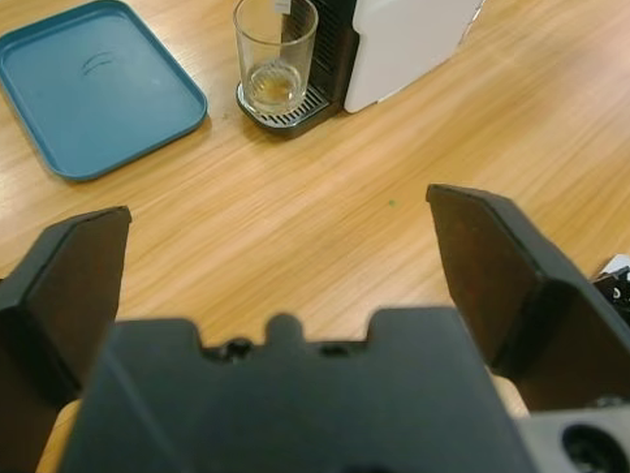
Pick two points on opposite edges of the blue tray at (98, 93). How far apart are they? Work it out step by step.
Actual size ≈ 17.1 cm
Opposite edges: (22, 120), (164, 49)
Apparent size = √((164 - 22)² + (120 - 49)²) = 159 px
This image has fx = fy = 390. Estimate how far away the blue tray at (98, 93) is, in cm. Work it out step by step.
Depth = focal length × actual size / apparent size = 390 × 17.1 / 159 = 41.9 cm
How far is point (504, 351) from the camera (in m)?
0.083
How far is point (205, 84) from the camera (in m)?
0.436
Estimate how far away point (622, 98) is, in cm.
45.4
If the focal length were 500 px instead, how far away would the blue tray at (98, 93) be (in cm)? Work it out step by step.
Depth = focal length × actual size / apparent size = 500 × 17.1 / 159 = 53.8 cm
